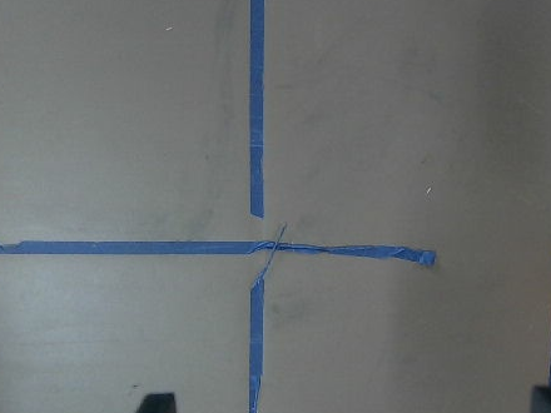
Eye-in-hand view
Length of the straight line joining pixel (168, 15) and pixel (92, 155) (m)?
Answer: 0.115 m.
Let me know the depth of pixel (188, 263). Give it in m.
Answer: 0.440 m.
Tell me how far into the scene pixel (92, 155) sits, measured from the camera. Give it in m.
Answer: 0.428 m.
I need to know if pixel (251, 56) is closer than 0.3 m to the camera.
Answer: No.
